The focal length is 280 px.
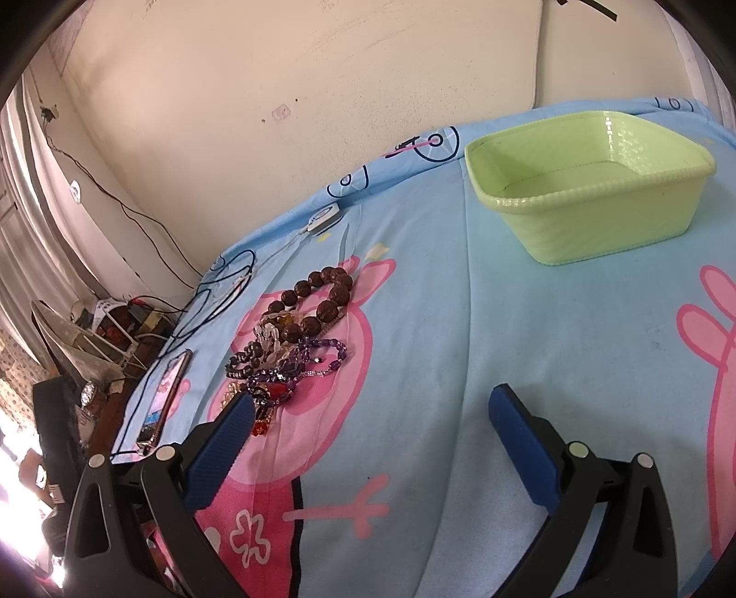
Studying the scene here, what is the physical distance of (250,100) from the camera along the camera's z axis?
36.0 centimetres

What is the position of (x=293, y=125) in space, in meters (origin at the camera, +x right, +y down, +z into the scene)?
(-0.131, -0.323, 0.392)

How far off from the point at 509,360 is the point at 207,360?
33.9cm

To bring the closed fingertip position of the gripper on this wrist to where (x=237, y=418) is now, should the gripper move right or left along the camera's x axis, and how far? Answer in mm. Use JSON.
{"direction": "left", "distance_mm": 51}

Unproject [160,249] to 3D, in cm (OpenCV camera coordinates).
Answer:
(-62.1, -19.3, 65.3)

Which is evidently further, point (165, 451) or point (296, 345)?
point (296, 345)

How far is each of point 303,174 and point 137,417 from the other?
541 millimetres

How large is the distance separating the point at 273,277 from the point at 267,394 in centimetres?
23.6

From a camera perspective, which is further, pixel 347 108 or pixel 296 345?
pixel 347 108

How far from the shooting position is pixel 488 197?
0.401 feet

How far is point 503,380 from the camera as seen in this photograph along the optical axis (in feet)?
0.38

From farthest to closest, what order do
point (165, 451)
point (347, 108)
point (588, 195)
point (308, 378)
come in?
1. point (347, 108)
2. point (308, 378)
3. point (588, 195)
4. point (165, 451)

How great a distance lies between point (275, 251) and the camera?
47.8cm

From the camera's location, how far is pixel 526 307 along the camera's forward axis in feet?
0.44

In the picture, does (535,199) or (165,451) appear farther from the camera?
(535,199)

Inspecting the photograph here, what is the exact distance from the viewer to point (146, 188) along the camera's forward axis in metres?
0.54

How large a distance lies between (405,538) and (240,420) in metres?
0.08

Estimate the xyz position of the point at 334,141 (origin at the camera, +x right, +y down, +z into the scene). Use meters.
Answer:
(-0.060, -0.287, 0.405)

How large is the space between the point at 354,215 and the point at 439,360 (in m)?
0.30

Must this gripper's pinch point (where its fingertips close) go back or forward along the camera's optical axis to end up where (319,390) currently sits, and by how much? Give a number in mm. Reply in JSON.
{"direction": "forward", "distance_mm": 47}

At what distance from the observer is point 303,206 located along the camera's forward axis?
47.9 cm

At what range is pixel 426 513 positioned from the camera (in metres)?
0.09

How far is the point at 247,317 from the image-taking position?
0.33 meters

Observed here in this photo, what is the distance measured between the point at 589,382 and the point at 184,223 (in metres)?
0.83

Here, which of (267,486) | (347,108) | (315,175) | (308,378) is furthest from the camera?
(315,175)

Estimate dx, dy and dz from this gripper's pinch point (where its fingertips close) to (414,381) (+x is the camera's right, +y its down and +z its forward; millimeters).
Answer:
(22, -2, 14)

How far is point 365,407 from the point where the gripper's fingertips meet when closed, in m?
0.02
